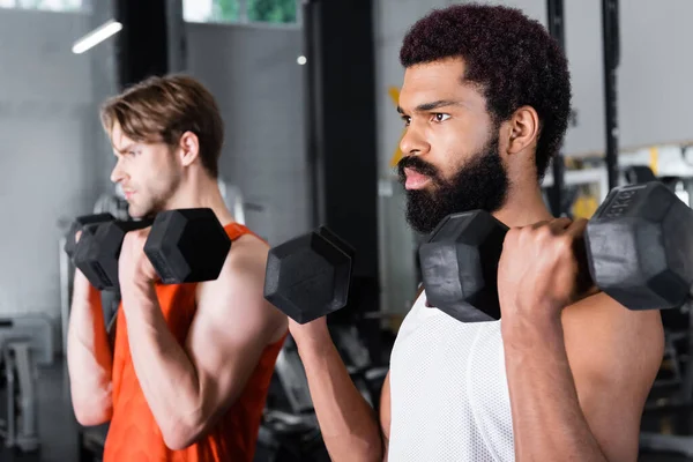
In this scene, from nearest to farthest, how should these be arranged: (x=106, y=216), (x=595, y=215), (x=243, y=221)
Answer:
(x=595, y=215)
(x=106, y=216)
(x=243, y=221)

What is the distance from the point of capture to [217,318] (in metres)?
1.54

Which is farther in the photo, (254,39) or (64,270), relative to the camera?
(254,39)

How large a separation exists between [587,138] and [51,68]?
262cm

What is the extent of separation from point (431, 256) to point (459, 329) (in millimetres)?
309

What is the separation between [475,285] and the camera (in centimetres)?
84

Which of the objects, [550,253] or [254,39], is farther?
[254,39]

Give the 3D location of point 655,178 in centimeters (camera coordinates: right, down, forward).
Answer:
(133, -23, 341)

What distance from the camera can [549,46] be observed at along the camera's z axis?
125 cm

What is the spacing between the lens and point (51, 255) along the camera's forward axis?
12.6 ft

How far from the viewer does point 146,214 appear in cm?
181

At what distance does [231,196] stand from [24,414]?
1.56 metres

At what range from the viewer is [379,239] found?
475cm

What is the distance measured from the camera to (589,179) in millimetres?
3641

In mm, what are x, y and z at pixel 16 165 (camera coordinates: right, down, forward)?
(-1569, -310, 3773)

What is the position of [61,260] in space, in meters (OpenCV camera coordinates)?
(-1.38, 0.14, 3.84)

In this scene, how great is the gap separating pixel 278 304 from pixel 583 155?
2887 millimetres

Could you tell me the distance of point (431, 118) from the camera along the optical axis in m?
1.20

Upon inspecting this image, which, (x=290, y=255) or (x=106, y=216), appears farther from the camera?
(x=106, y=216)

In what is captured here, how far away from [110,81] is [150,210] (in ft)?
8.21

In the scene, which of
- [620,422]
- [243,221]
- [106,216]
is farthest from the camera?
[243,221]

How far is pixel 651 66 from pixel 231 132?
228 cm

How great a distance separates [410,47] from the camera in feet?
4.20
